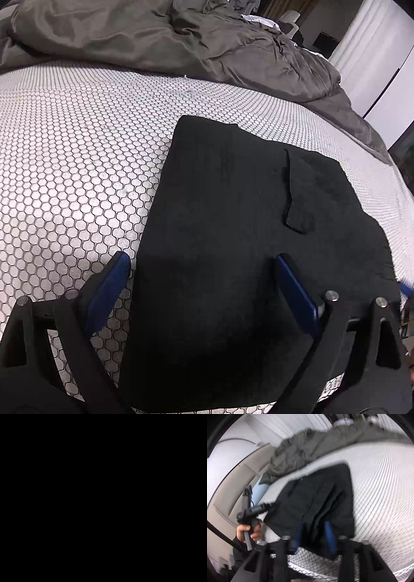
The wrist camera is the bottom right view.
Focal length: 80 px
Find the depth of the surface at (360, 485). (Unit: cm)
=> 17.9
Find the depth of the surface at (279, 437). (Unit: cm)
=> 132.8
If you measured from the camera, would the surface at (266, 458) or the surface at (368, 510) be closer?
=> surface at (368, 510)
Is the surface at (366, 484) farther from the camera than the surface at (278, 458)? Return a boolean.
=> False
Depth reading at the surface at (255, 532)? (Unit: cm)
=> 21.9
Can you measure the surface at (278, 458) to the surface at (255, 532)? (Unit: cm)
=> 71.0
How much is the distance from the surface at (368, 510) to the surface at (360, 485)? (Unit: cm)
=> 7.6
